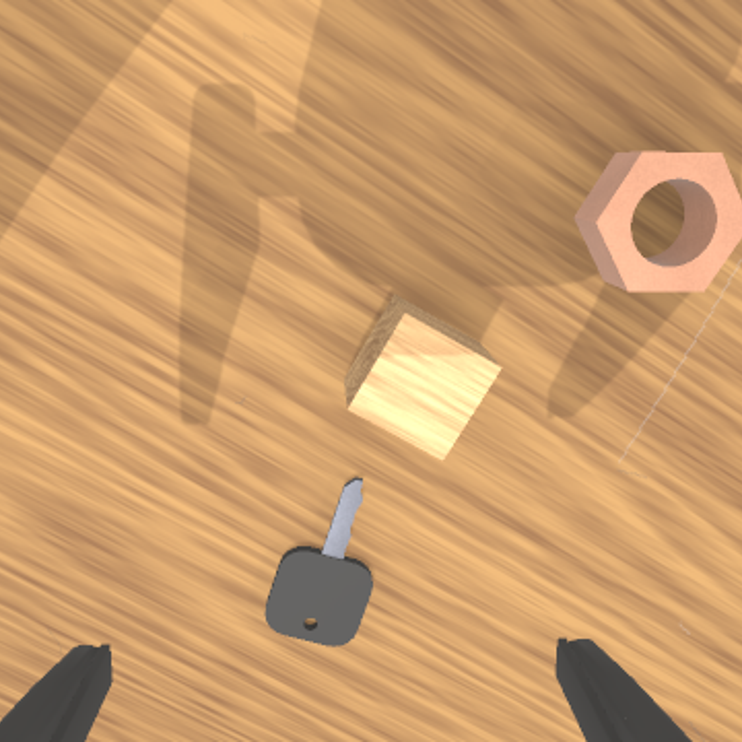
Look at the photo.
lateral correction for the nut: Right.
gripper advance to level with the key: 6.7 cm.
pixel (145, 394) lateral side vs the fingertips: Left.
